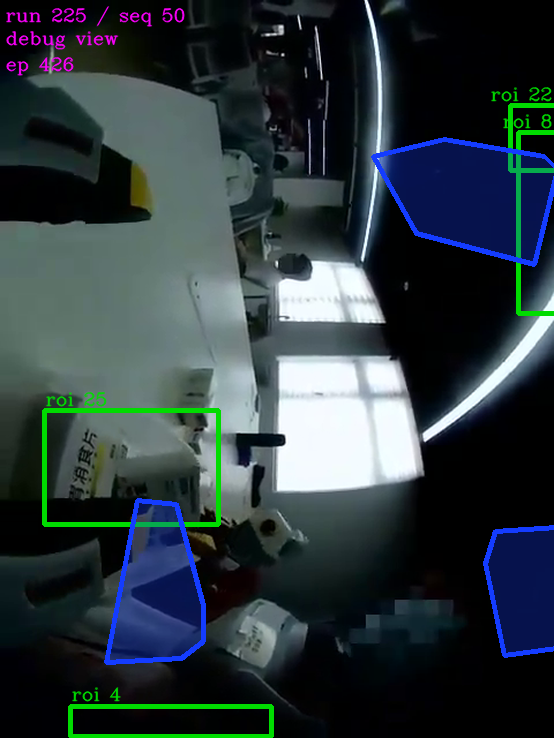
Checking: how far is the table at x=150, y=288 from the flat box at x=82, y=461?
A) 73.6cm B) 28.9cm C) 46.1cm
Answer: B
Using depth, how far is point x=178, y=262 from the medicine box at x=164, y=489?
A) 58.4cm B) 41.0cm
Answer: B
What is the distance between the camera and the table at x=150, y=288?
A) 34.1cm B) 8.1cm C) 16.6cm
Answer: A
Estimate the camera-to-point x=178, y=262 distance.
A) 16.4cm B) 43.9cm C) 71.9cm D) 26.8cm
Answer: B
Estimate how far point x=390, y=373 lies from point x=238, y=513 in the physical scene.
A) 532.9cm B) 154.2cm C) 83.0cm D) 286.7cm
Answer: D
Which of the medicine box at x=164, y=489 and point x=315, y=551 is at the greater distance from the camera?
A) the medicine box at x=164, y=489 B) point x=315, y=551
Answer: B
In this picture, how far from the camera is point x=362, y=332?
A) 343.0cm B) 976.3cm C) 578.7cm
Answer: A
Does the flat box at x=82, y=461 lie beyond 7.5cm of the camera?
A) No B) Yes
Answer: B
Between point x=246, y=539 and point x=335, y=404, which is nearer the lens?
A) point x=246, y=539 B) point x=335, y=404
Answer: A
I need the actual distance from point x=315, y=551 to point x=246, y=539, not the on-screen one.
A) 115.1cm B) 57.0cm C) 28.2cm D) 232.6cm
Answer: D
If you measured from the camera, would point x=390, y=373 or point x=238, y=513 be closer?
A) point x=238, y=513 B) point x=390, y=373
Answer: A
